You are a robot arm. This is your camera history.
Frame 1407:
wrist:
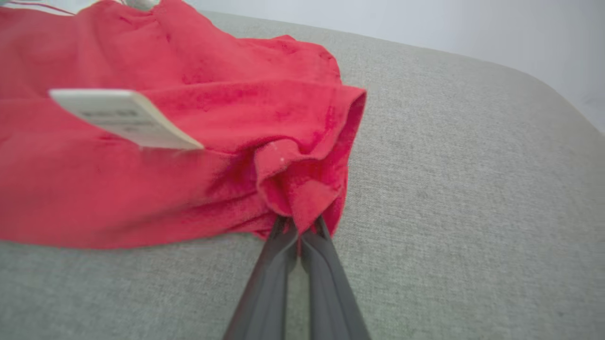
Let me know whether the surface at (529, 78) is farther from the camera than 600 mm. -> No.
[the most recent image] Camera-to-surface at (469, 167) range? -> Approximately 153 mm.
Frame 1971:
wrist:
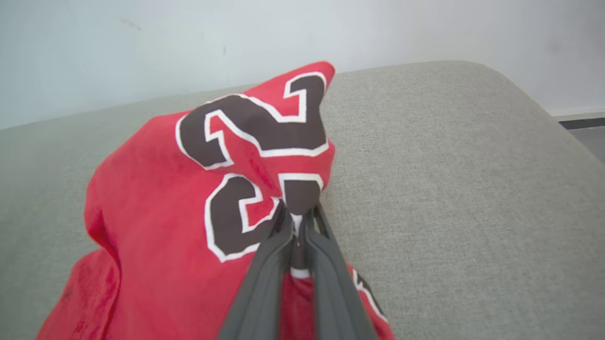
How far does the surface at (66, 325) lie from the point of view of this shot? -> Its depth is about 145 mm.
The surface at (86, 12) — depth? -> 411 mm, roughly.
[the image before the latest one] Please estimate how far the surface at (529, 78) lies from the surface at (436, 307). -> Roughly 337 mm in a straight line.
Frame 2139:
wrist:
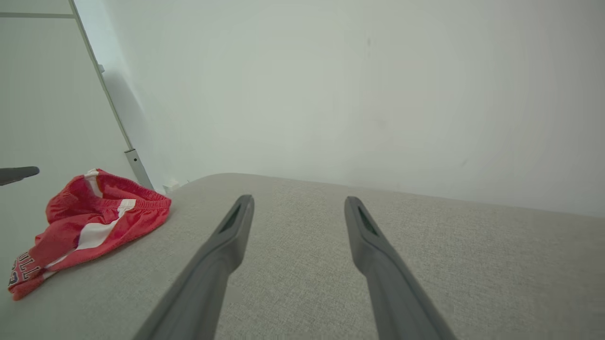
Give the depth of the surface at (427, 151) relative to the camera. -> Roughly 474 mm from the viewpoint.
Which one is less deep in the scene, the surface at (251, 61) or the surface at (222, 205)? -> Closer: the surface at (222, 205)
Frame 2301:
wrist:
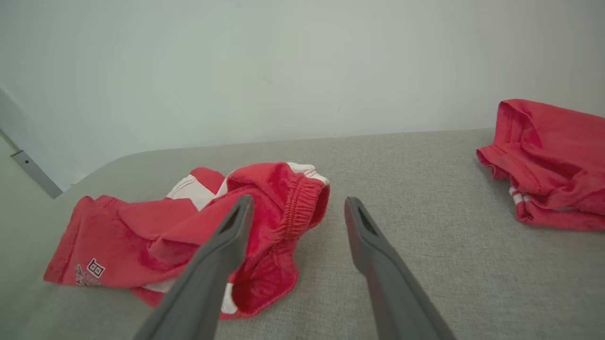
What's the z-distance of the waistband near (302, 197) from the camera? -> The camera is 159 mm from the waistband near (302, 197).
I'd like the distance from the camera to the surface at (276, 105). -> Somewhere near 589 mm.
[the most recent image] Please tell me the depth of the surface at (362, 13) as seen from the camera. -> Somewhere near 437 mm.
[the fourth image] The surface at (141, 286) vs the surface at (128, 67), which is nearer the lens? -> Looks like the surface at (141, 286).
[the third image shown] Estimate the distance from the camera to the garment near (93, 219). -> Depth: 333 mm.
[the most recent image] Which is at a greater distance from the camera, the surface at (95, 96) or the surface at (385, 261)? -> The surface at (95, 96) is deeper.
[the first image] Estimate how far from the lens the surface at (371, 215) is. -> It's about 123 mm away.
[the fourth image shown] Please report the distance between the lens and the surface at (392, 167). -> 300 mm or so.
